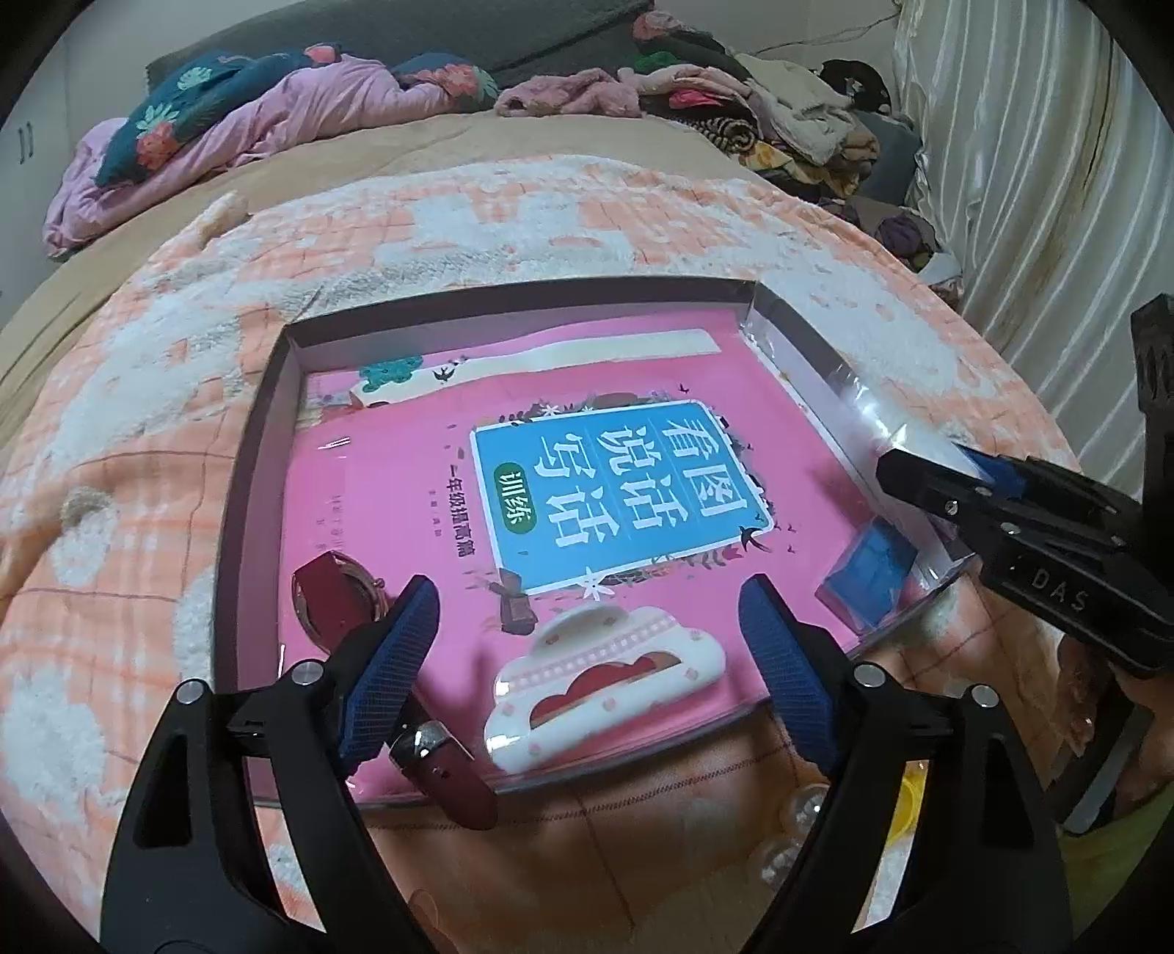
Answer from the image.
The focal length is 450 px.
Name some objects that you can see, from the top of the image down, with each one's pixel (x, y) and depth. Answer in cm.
1. pink book: [588, 508], 18.6 cm
2. gray box: [249, 588], 12.6 cm
3. red wrist watch: [332, 594], 12.1 cm

